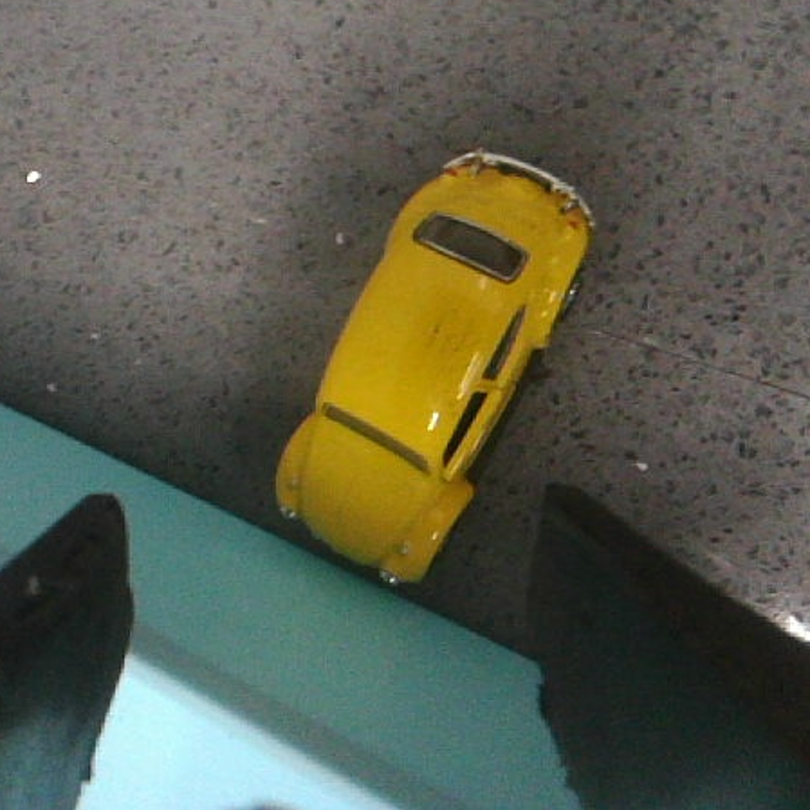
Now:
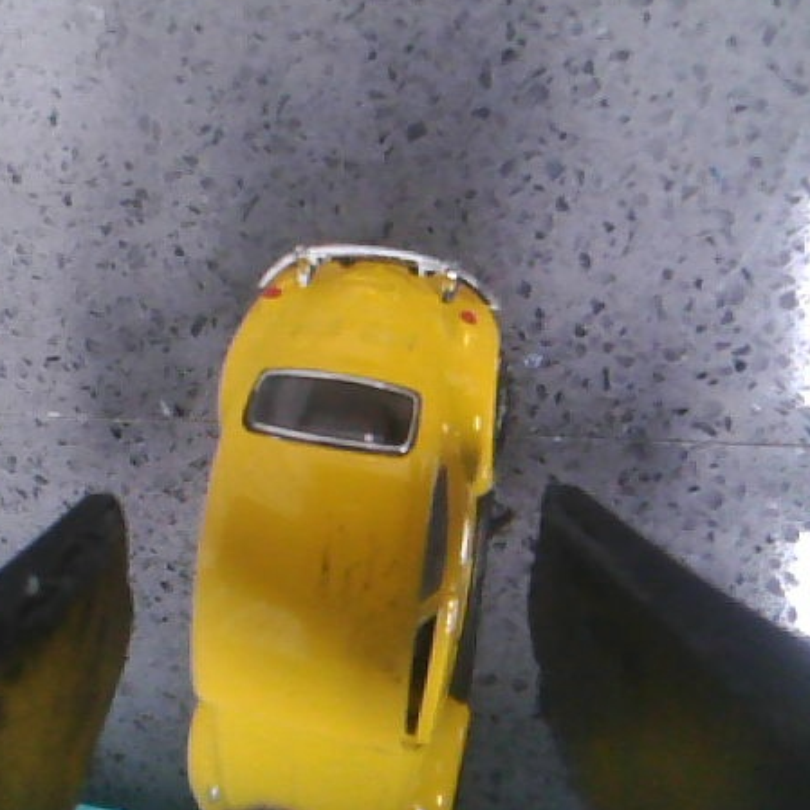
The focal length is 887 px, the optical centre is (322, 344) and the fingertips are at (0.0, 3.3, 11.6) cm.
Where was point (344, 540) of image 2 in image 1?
[453, 318]
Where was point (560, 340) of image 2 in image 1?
[624, 268]
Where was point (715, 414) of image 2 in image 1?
[707, 344]
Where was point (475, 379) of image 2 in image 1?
[562, 264]
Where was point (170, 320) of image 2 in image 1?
[366, 180]
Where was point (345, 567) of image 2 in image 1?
[448, 334]
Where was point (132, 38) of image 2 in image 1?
out of view
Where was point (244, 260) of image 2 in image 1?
[432, 155]
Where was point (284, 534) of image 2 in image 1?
[416, 304]
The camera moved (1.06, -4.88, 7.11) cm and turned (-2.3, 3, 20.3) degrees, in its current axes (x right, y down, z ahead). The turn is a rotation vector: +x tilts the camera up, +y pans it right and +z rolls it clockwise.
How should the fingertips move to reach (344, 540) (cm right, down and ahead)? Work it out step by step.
Match in image 1: (453, 318)
Lens distortion: small
Corrected for the turn = (453, 318) rotated by (2.3, -3, -20.3) degrees = (384, 248)
Disparity in y = 248 − 540 = -292 px
Pixels from centre = 248 − 344 = -96 px
Depth = (focal length × move down − pixels from centre × move ahead) / disparity = (887 × (-4.88) − (-96) × 7.11) / (-292) = (-4328.56 − (-682.56)) / (-292) = -3646 / (-292) = 12.5 cm
Right of the camera = (x − centre x) × depth / focal length = (344 − 322) × 12.5 / 887 = 0.3 cm
Down from the camera = (y − centre y) × depth / focal length = (540 − 344) × 12.5 / 887 = 2.8 cm
Offset = (right, down, depth) − fingertips = (0.3, 2.8, 12.5) − (0.0, 3.3, 11.6) = (0.3, -0.5, 0.9) cm
Would the fingertips close on that exact spot? maybe
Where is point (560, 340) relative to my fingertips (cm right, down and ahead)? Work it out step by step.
Match in image 1: (624, 268)
Lens distortion: small
Corrected for the turn = (624, 268) rotated by (2.3, -3, -20.3) degrees = (525, 143)
Disparity in y = 143 − 340 = -197 px
Pixels from centre = 143 − 344 = -201 px
Depth = (focal length × move down − pixels from centre × move ahead) / disparity = (887 × (-4.88) − (-201) × 7.11) / (-197) = (-4328.56 − (-1429.11)) / (-197) = -2899.45 / (-197) = 14.7 cm
Right of the camera = (x − centre x) × depth / focal length = (560 − 322) × 14.7 / 887 = 3.9 cm
Down from the camera = (y − centre y) × depth / focal length = (340 − 344) × 14.7 / 887 = -0.1 cm
Offset = (right, down, depth) − fingertips = (3.9, -0.1, 14.7) − (0.0, 3.3, 11.6) = (3.9, -3.4, 3.1) cm
Would the fingertips close on that exact spot? no
